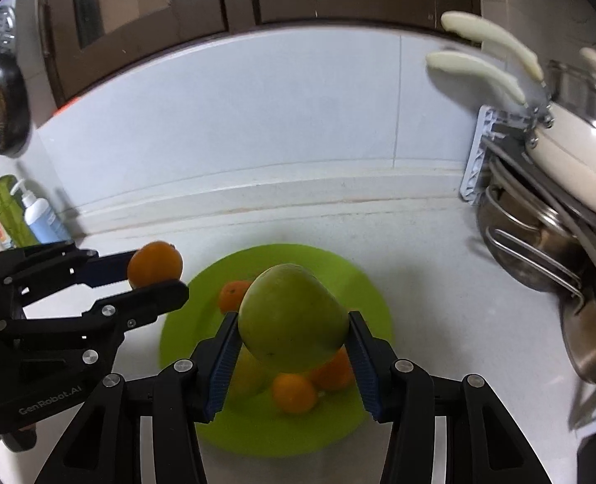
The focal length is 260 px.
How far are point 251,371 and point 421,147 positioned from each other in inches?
14.06

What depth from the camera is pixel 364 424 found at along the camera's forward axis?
16.7 centimetres

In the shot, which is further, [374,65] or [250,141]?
[250,141]

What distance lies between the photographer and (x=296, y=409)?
6.36 inches

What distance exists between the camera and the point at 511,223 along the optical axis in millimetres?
219

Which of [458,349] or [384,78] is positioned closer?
[458,349]

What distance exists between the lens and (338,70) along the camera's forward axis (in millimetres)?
257

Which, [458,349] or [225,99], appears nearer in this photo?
[458,349]

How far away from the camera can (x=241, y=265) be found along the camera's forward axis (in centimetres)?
28.2

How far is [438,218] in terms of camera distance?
0.337 metres

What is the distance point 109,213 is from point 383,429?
0.503 metres

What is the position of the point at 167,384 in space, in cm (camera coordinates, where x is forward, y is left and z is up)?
(6.3, 4.0, -4.4)

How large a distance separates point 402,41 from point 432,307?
0.317 m

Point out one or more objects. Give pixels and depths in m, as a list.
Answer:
- yellow-green fruit (249, 373): 0.170 m
- orange (155, 263): 0.122 m
- large green fruit (294, 323): 0.094 m

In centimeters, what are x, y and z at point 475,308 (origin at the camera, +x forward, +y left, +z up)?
(22.8, -19.9, -7.3)

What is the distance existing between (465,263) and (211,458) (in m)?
0.349

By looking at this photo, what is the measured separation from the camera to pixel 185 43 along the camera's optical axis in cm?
26.1

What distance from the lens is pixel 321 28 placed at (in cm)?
22.0
